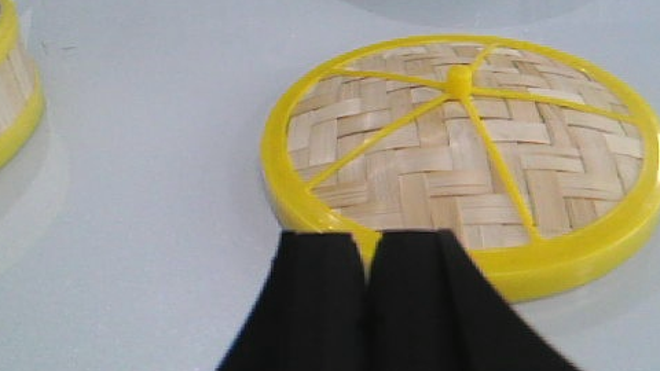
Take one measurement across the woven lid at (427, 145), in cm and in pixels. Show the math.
Actual size ≈ 21.6 cm
Endpoints: (278, 103), (659, 211)
Size in pixels = sqrt((659 - 278)^2 + (211 - 103)^2) = 396 px
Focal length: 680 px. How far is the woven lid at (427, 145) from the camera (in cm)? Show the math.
Distance = focal length * actual size / size in pixels = 680 * 21.6 / 396 = 37.1 cm
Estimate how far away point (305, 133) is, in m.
0.379
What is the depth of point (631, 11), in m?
0.542
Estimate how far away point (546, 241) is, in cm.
30.8
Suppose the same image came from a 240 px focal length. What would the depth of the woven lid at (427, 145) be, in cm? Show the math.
Distance = focal length * actual size / size in pixels = 240 * 21.6 / 396 = 13.1 cm
